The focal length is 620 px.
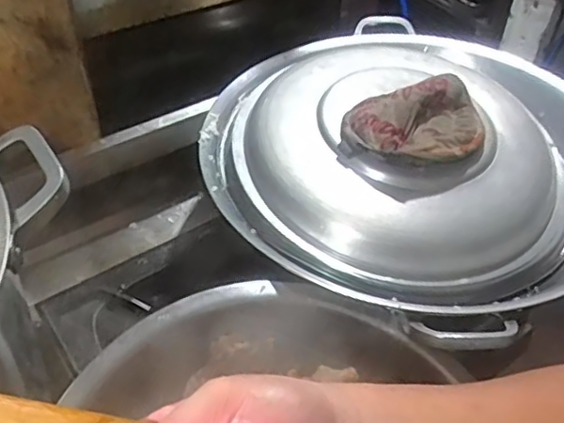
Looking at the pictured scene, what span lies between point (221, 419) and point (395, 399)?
102 millimetres

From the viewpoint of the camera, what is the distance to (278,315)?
68.0 cm

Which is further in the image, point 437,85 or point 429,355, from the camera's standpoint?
point 437,85

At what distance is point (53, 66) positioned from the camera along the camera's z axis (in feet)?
2.638

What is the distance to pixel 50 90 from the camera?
82.0cm

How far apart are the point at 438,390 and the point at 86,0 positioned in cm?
75.1

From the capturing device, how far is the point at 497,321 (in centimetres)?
63.2

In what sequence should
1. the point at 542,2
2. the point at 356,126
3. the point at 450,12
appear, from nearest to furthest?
the point at 356,126, the point at 542,2, the point at 450,12

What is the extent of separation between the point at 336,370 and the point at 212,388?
343 millimetres

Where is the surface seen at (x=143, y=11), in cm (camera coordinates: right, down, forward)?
(-20.0, -28.9, 90.2)

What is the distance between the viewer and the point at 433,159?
0.717 meters

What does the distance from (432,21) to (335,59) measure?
1.154 metres

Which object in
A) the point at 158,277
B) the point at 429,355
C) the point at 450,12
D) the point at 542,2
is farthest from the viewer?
the point at 450,12

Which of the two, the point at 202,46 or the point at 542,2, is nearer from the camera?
the point at 202,46

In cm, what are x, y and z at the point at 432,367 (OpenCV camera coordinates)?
(16.1, 16.5, 65.7)

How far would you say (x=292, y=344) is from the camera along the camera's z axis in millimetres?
679

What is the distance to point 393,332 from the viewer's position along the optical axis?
2.214ft

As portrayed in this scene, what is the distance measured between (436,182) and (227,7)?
49.9 centimetres

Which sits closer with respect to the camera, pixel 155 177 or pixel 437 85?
pixel 437 85

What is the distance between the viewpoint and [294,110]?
31.75 inches

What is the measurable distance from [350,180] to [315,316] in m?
0.163

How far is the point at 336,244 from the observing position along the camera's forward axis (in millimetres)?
703

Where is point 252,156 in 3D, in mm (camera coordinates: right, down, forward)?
(-37, -68, 772)
